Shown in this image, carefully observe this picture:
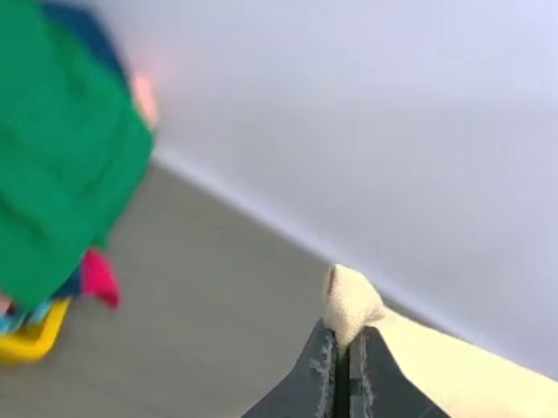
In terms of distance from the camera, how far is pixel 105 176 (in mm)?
623

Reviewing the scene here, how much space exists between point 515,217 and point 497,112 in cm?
16.8

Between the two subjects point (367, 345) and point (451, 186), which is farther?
point (451, 186)

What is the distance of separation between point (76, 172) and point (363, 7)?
330mm

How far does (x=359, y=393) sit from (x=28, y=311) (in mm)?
480

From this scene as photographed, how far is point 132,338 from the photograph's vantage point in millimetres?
655

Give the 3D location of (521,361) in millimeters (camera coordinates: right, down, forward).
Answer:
(413, 259, 1016)

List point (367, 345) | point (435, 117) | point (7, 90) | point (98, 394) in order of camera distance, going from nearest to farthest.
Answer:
point (367, 345)
point (7, 90)
point (98, 394)
point (435, 117)

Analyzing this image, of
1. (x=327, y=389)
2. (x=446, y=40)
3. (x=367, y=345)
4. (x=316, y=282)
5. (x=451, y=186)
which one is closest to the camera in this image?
(x=327, y=389)

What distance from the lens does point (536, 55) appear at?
0.663 meters

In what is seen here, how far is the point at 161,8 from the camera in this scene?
702mm

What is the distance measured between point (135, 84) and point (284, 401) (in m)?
0.693

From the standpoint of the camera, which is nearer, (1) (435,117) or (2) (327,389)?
(2) (327,389)

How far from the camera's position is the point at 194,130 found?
799 millimetres

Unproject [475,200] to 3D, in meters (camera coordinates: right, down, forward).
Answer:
(0.258, -0.011, 0.806)

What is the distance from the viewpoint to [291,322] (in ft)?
2.589

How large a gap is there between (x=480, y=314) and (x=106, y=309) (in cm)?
57.4

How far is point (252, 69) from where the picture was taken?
73.1 cm

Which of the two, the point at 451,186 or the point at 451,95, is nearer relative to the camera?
the point at 451,95

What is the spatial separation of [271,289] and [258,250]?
57 millimetres

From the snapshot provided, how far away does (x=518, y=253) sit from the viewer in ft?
2.810

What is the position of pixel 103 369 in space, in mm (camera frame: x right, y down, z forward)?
(-167, 155, 620)

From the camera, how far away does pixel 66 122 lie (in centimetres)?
56.1
